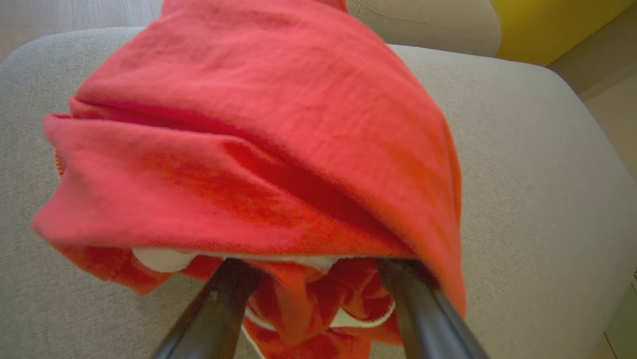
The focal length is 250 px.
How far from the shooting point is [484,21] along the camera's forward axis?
62.6cm

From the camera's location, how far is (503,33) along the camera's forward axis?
665 mm

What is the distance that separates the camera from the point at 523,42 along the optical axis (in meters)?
0.669
